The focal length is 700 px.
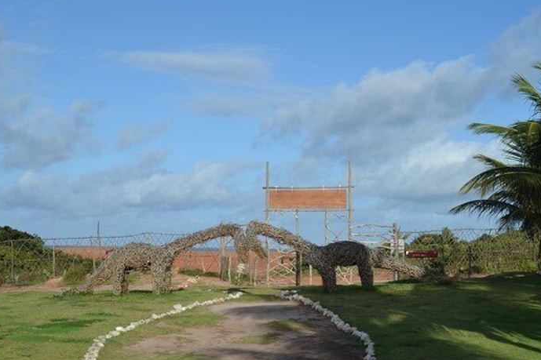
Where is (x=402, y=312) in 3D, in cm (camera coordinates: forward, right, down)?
(1667, 315, 317)

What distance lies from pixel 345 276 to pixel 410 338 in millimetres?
18777

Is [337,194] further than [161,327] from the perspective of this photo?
Yes

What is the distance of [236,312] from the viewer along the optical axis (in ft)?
59.4

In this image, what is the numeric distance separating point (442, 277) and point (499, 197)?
3.56m

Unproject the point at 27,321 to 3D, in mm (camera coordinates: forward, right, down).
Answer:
(16255, -5649, 3300)

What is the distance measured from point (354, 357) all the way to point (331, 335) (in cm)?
233

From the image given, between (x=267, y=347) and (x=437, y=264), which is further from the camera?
(x=437, y=264)

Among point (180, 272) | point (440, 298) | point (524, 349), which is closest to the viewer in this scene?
point (524, 349)

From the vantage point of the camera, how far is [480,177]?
2113 cm

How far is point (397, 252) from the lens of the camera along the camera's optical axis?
28565 mm

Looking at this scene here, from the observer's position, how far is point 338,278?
32.6 meters

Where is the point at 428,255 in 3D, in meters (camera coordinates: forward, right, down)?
(26.55, 5.99, 2.86)

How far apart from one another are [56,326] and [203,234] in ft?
27.7

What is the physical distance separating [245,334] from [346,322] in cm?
226

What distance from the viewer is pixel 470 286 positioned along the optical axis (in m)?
21.3

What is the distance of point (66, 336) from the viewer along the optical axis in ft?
46.9

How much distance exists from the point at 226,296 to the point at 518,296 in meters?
8.60

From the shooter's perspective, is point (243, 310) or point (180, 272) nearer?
point (243, 310)

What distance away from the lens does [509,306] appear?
16.7 meters

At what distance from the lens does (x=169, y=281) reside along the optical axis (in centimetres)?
2315

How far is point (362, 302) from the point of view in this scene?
19244 mm

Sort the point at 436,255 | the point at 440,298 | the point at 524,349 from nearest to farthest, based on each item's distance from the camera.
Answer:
the point at 524,349 → the point at 440,298 → the point at 436,255
